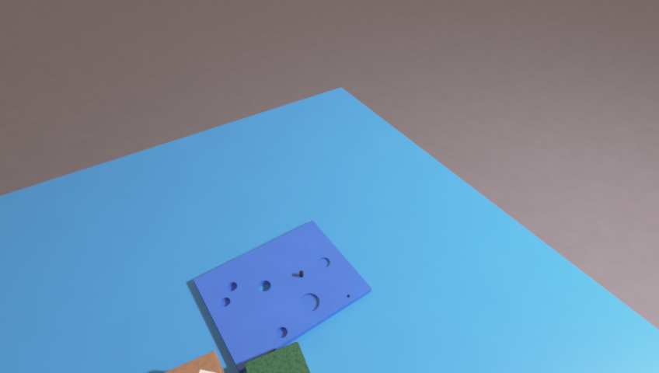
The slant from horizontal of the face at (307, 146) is 0°.
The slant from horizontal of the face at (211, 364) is 0°.
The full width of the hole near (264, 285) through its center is 2 centimetres.
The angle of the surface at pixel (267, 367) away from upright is 90°.
